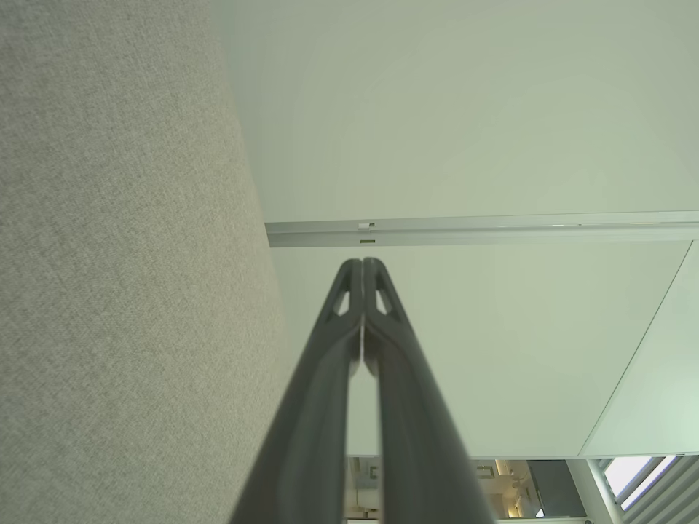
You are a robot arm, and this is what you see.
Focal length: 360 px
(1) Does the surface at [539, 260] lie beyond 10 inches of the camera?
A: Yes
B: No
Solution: A
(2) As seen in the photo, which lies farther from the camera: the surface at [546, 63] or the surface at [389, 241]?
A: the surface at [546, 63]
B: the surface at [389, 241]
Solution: B
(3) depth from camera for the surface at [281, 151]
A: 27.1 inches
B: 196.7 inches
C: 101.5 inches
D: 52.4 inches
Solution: A
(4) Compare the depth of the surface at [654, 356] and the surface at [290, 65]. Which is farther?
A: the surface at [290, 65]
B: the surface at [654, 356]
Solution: B
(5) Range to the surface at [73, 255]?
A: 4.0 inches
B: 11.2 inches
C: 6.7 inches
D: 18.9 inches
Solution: C
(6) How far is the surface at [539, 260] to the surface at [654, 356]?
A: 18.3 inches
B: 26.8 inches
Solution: A
